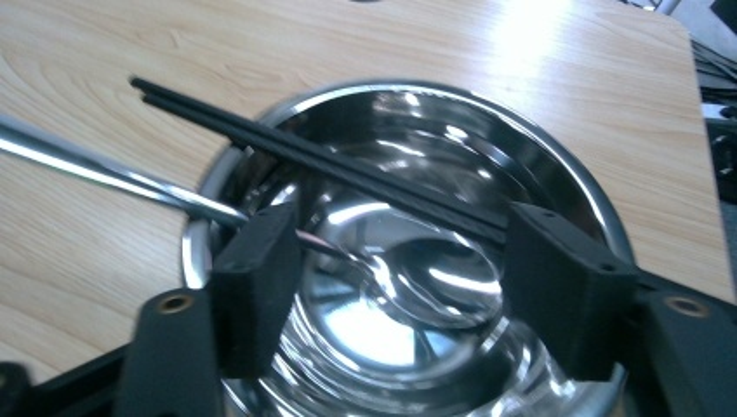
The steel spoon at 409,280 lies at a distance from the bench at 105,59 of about 23cm.
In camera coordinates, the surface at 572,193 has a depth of 13cm.
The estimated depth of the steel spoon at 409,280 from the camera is 14cm.
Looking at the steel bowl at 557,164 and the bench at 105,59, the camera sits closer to the steel bowl.
